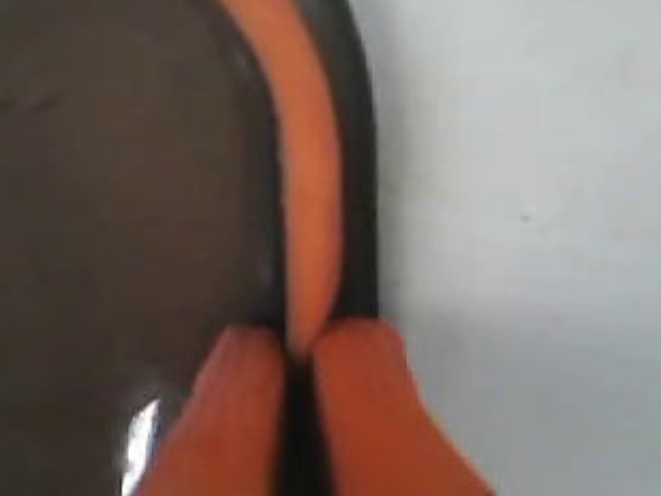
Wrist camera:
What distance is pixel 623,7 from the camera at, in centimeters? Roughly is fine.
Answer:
12
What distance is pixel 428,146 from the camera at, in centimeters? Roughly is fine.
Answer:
13
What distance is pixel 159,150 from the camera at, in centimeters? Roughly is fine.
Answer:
11
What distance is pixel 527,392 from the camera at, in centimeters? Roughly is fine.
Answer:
14
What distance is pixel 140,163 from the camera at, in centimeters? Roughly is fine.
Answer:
11
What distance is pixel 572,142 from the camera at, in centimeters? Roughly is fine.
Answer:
13
